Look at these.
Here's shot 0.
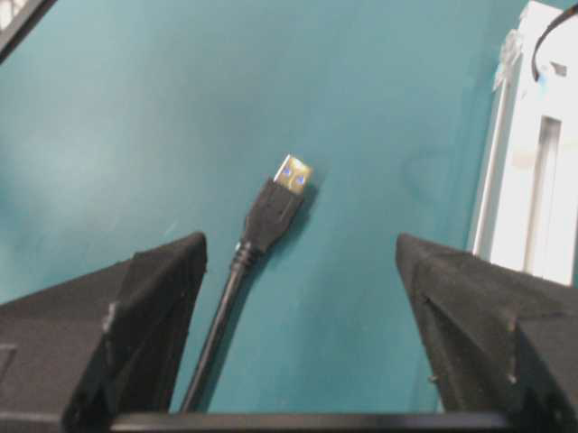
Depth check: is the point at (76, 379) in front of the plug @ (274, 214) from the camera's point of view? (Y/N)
Y
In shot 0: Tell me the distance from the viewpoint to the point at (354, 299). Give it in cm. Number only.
21.8
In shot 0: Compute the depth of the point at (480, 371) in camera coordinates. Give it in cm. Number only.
11.0
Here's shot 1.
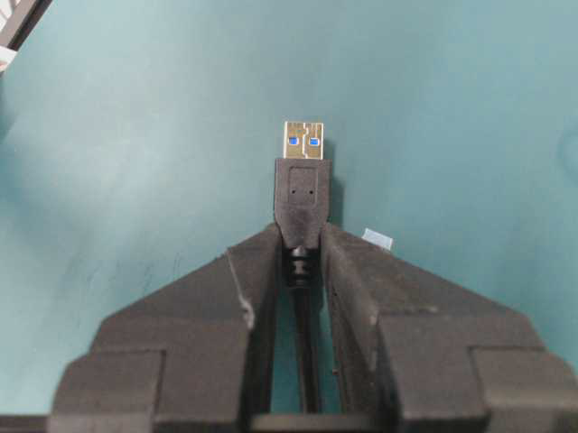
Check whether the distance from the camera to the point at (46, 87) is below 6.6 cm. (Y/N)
N
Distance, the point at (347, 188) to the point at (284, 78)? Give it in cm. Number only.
3.5
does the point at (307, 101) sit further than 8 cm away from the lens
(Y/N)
Y
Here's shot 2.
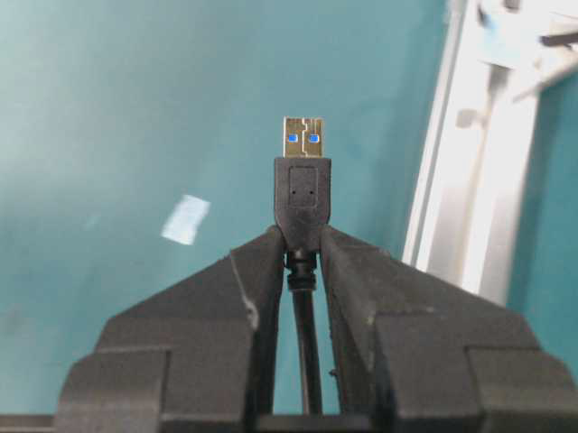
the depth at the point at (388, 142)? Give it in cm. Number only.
22.2
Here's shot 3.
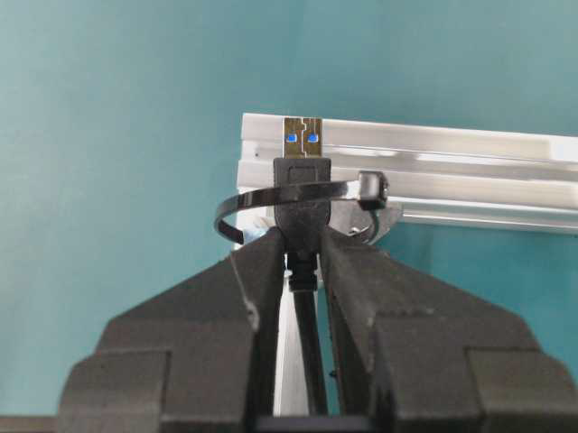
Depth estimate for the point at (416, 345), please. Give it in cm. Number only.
7.5
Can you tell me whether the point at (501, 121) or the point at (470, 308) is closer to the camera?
point at (470, 308)
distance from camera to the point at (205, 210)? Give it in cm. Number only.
22.2
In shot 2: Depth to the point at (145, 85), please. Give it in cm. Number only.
22.1
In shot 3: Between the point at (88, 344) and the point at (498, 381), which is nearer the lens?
point at (498, 381)
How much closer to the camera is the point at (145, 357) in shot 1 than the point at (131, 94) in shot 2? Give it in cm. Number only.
14.9
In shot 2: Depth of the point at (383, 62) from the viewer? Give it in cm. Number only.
22.8
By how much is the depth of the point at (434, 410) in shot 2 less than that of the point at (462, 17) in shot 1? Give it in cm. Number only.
9.6
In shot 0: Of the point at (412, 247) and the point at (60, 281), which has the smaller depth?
point at (412, 247)
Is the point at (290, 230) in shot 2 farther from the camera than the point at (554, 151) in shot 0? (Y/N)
N
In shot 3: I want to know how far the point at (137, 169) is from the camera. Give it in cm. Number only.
22.5
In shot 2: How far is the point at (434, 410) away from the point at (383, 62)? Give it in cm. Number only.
18.4
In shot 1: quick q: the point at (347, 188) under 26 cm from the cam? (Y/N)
Y
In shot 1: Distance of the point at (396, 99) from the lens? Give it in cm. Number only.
15.8
